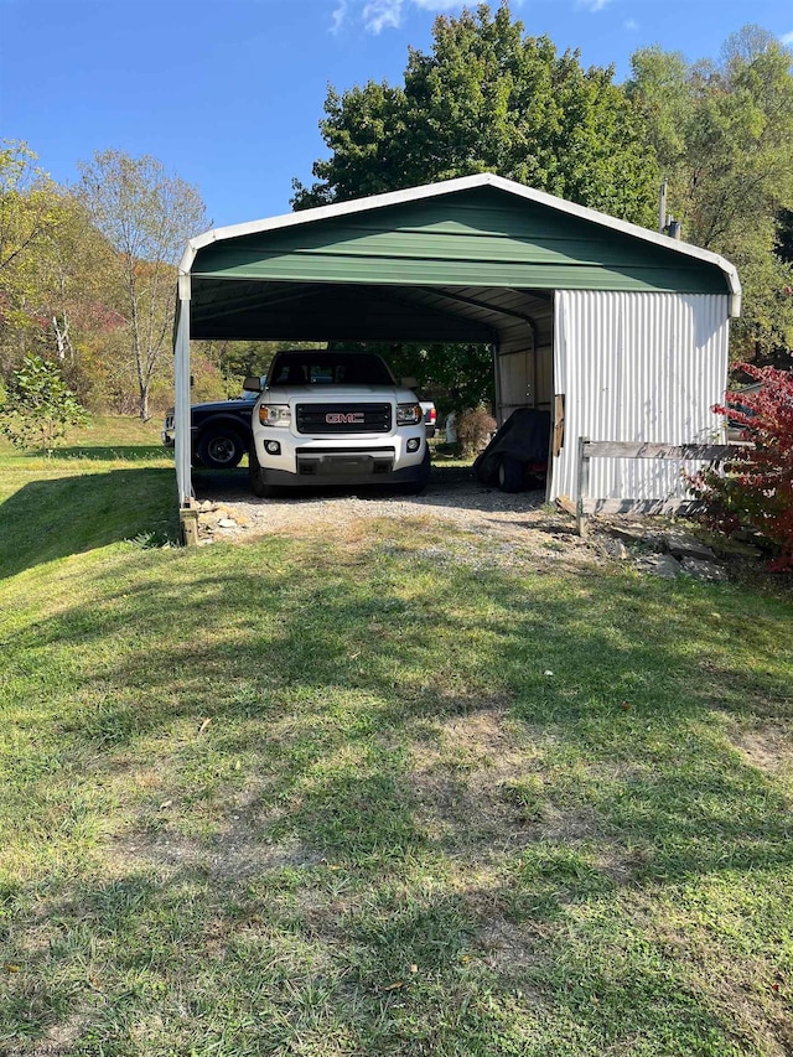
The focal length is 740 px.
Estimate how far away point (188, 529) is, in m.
7.129
